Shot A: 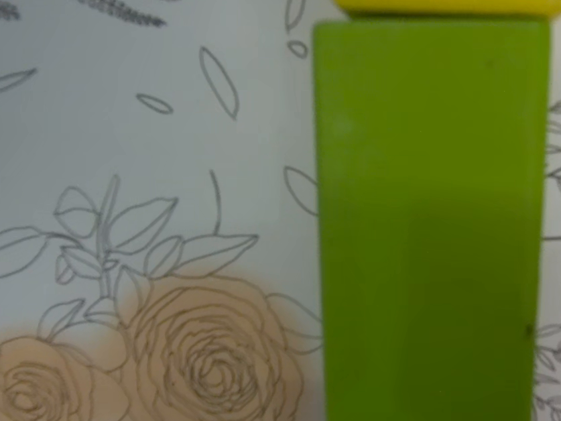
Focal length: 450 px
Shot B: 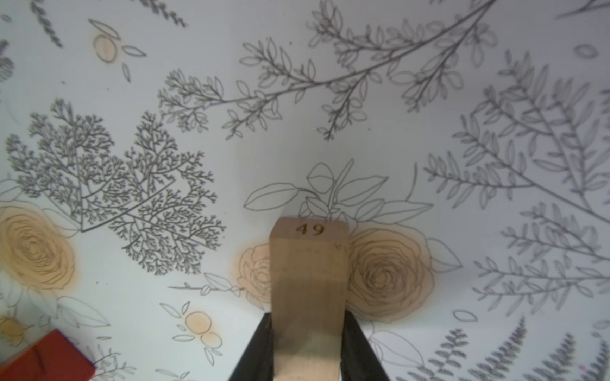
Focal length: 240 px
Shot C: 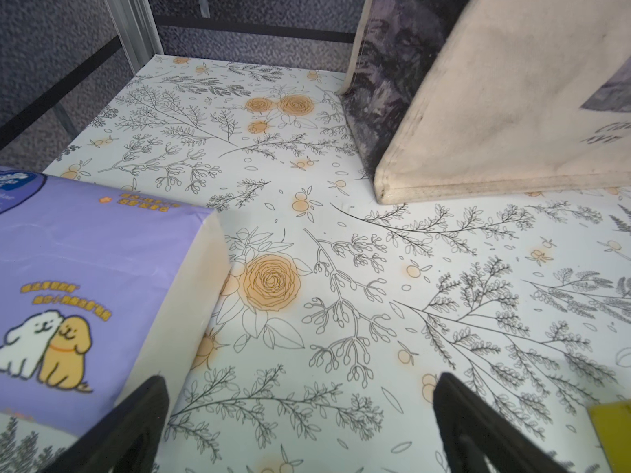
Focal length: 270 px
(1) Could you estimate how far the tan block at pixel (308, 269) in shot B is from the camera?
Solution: Its depth is about 7.6 centimeters.
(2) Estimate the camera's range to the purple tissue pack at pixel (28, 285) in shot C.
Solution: It's about 9.8 centimeters away.
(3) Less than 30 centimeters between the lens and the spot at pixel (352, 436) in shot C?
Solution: yes
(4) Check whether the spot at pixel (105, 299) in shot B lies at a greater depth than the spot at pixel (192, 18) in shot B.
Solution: yes
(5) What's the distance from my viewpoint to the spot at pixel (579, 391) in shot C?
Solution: I'd say 16.1 centimeters.
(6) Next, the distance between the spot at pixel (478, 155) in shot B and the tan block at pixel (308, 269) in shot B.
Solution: I get 6.3 centimeters.
